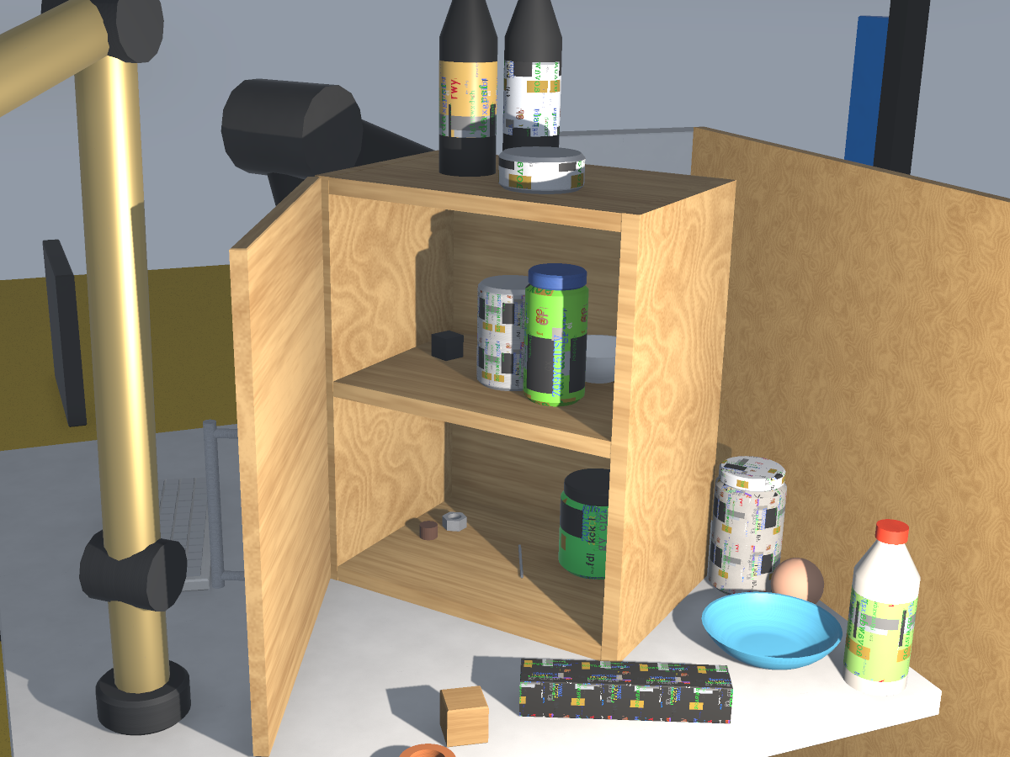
Not the pixel distance, the real one: how far is the surface at (x=795, y=546) from the cap near (x=428, y=530)?
A: 0.38 m B: 2.23 m C: 0.69 m D: 1.24 m

C

What's the as-the-crow-flies distance from the bowl near (x=771, y=629) to the surface at (x=383, y=383)?
A: 0.26 m B: 0.48 m

B

What distance separates the block near (x=464, y=716) from the camera?
A: 6.19 m B: 2.01 m C: 3.53 m D: 1.15 m

D

Estimate how far the block near (x=464, y=716) lies from the bottle near (x=882, y=614) in the physical scene.
A: 0.27 m B: 0.41 m C: 0.18 m D: 0.12 m

B

I'd like the distance from the camera to the bottle near (x=882, y=614).
A: 1.23 m B: 1.81 m

A

what is distance of the cap near (x=428, y=530) to the camera
A: 3.07 m B: 0.75 m C: 1.52 m D: 0.37 m

C

How far is the bowl near (x=771, y=629) from me, looking through this camera?
A: 1.36 m B: 2.45 m C: 4.39 m

A

